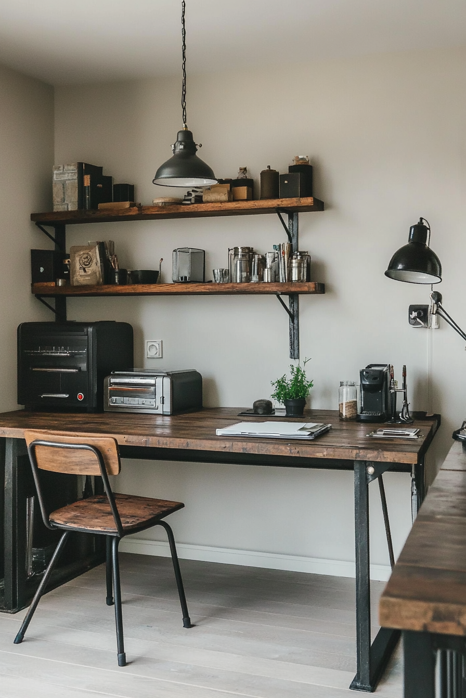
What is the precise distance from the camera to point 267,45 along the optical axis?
314 centimetres

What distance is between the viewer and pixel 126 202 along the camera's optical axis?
346 cm

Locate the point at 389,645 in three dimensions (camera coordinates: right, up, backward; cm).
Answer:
(59, -111, -252)

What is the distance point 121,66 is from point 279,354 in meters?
1.69

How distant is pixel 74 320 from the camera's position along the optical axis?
3.84 metres

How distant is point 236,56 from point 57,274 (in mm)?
1467

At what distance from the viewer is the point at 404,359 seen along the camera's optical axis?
3.20m

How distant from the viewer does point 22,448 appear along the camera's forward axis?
2.92m

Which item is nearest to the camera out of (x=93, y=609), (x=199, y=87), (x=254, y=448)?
(x=254, y=448)

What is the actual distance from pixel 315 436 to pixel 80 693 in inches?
47.2

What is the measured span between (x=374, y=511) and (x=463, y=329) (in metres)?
0.98

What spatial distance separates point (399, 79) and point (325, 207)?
0.68 meters

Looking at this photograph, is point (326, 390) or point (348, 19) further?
point (326, 390)

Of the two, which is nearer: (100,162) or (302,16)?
(302,16)

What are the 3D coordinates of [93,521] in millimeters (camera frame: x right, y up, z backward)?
(-529, -657, -2553)

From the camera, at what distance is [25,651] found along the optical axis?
8.34 ft

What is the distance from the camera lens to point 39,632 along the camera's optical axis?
2711mm

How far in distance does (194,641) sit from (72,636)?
0.49 m

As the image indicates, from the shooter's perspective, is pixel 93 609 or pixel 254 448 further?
pixel 93 609

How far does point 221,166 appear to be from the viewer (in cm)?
350

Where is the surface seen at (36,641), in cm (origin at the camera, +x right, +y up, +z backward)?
(-77, -115, -263)

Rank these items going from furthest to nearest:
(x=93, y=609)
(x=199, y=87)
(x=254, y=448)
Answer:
(x=199, y=87) → (x=93, y=609) → (x=254, y=448)

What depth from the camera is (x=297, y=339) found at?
11.1 feet
